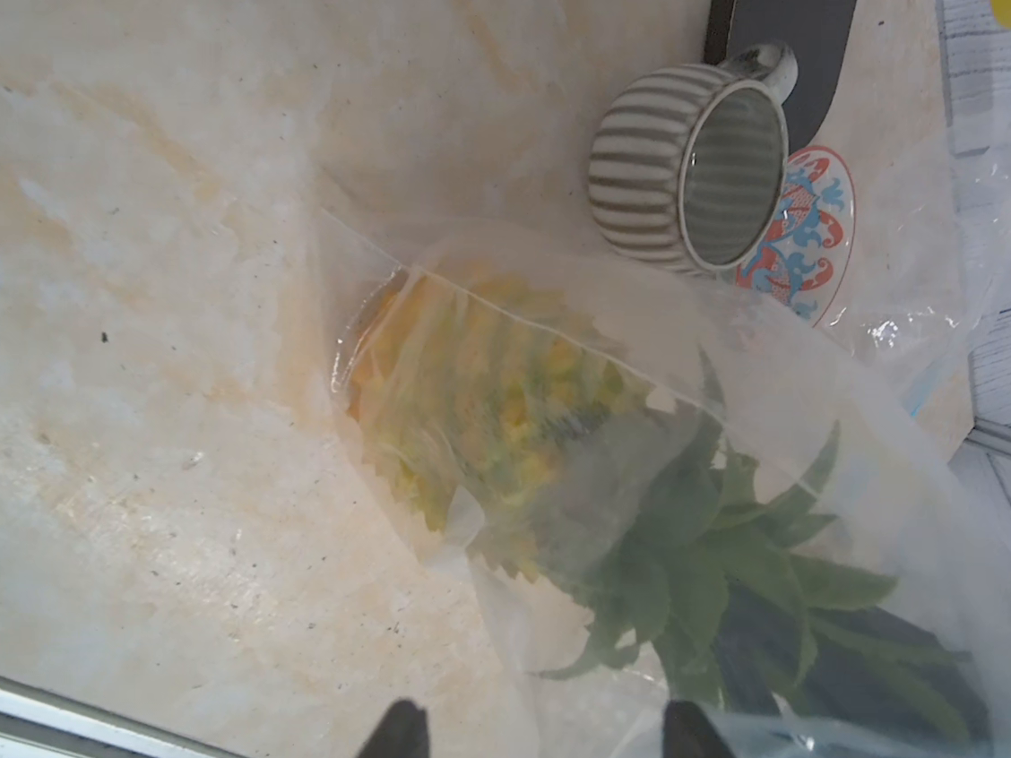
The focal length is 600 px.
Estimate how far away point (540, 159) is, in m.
0.324
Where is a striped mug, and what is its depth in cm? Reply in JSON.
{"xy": [677, 174], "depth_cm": 28.2}
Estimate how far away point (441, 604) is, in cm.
38.0
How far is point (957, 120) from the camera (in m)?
0.551
